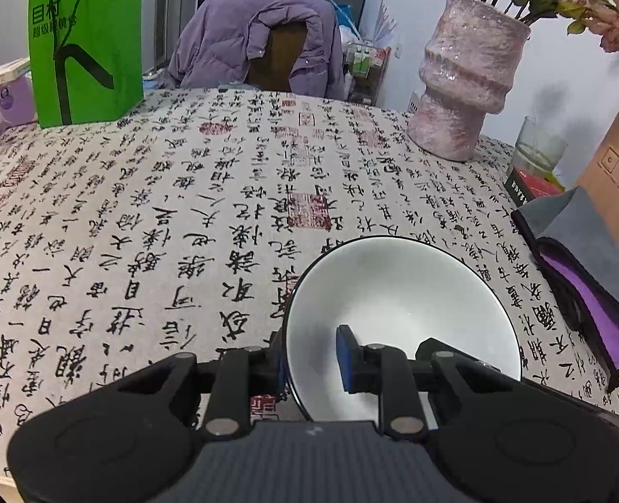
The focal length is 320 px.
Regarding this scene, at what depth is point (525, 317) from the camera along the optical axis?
24.3cm

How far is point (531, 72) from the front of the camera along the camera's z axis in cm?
56.7

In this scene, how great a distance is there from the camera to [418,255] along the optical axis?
0.163m

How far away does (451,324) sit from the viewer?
161 mm

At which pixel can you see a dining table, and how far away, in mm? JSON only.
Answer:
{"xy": [148, 211], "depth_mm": 263}

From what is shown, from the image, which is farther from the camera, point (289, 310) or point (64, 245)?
point (64, 245)

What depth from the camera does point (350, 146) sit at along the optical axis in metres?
0.401

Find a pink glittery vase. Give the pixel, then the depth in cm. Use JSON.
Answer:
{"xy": [464, 81], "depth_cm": 33.9}

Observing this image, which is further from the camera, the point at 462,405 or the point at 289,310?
the point at 289,310

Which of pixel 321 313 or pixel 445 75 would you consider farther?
pixel 445 75

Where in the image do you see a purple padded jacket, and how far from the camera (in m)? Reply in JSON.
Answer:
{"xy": [257, 47], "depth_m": 0.880}

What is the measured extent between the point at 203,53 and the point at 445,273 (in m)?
1.063

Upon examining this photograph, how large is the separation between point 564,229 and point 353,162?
264 mm

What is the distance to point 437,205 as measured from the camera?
33.4 centimetres

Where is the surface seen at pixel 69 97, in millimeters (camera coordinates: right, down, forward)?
(-371, -239, 339)

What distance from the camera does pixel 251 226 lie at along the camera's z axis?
10.57 inches

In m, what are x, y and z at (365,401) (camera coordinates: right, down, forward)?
(0.028, 0.076, 0.146)

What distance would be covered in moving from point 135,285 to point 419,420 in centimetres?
21.2

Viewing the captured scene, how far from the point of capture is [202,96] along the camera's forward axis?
1.535 feet

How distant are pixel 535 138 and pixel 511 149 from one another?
19.9 cm
